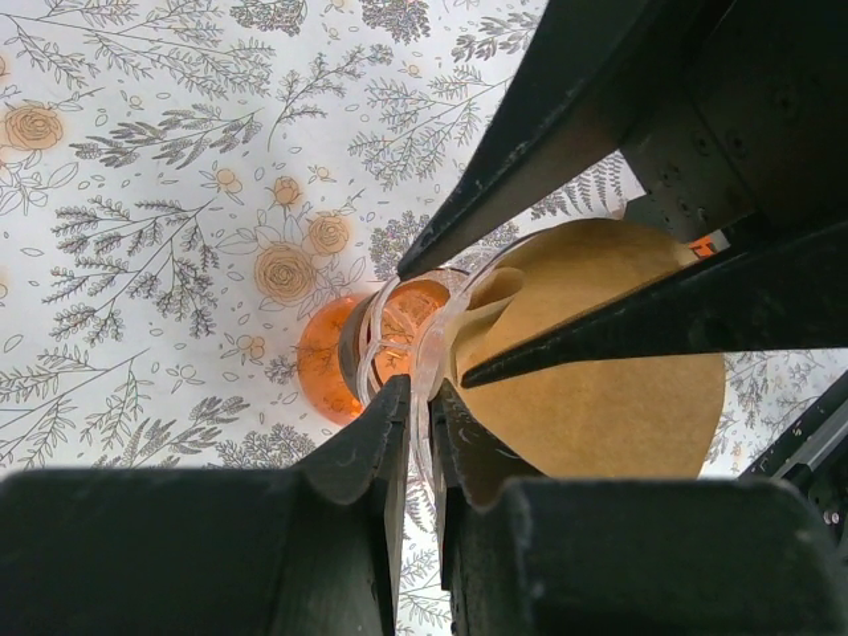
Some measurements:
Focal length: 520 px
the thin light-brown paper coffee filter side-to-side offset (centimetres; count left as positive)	-6.0
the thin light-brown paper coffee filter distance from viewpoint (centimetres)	16.0
